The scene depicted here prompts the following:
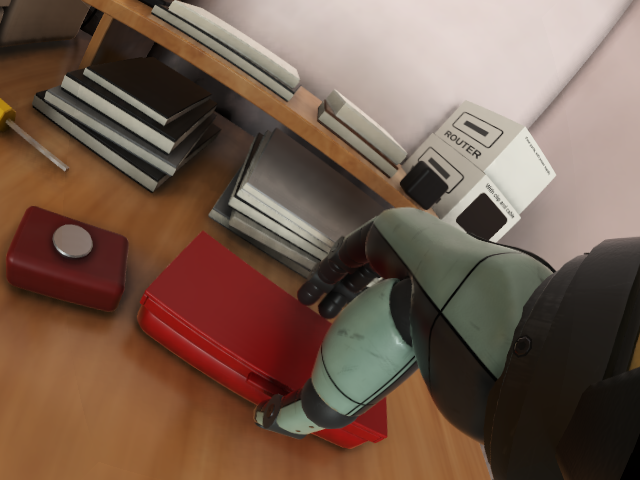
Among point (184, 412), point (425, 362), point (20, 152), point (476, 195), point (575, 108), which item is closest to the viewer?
point (425, 362)

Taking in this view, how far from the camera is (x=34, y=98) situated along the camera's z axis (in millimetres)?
201

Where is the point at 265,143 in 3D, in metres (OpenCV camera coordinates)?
(-0.070, -0.124, 0.404)

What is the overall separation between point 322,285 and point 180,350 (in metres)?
0.091

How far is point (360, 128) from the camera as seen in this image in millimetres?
320

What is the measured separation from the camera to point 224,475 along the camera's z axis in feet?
0.438

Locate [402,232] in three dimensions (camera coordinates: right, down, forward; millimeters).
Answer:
(28, -3, 108)

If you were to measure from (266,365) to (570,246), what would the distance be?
1.468 ft

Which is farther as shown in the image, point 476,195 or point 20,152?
point 476,195

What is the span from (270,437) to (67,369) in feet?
0.394

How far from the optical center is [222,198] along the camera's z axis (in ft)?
1.002

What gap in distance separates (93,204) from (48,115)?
120mm

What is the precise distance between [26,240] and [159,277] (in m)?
0.078

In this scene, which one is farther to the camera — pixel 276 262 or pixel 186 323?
pixel 276 262

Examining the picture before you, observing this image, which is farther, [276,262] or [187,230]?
[276,262]

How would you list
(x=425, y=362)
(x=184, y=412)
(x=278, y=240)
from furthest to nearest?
(x=278, y=240) → (x=184, y=412) → (x=425, y=362)

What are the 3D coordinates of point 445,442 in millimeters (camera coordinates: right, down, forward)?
(125, 201, 267)

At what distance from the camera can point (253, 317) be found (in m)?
0.189

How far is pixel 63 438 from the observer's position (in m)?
0.093

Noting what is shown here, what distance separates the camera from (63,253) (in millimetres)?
130

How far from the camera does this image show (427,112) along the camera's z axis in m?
0.538

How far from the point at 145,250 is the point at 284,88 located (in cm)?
18.8

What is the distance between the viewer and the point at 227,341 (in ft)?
0.532
